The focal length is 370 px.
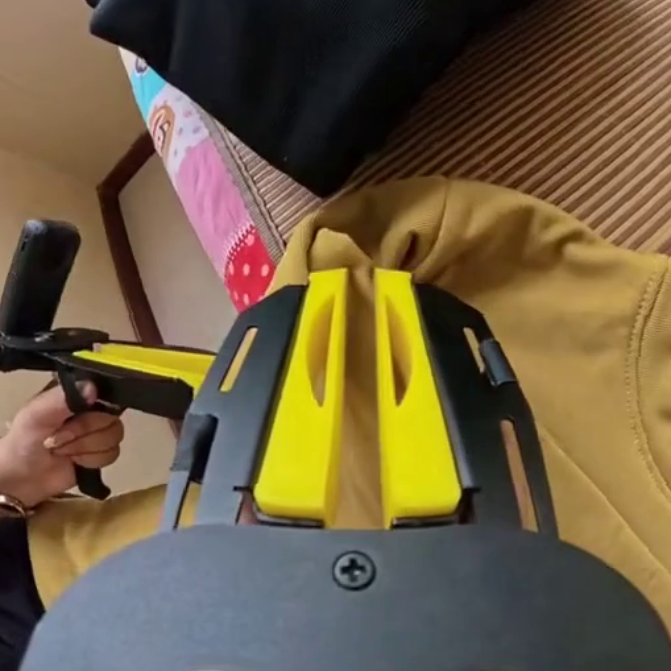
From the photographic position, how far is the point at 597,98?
0.129 metres

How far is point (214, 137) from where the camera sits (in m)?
0.214

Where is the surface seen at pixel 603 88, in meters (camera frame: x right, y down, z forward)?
(0.134, -0.119, 0.128)

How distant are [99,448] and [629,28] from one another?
1.364ft

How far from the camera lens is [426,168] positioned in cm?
16.4

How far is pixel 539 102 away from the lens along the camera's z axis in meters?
0.141

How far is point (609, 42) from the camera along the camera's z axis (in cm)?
12.3

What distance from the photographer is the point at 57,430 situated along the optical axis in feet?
0.658

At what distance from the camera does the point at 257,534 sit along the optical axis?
0.055 meters

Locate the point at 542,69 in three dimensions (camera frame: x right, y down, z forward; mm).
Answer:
(107, -135, 140)

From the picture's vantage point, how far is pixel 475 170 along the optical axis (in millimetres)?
155

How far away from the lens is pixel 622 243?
0.417 feet

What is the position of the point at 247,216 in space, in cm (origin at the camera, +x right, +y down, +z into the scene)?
(-5.2, -6.7, 20.3)
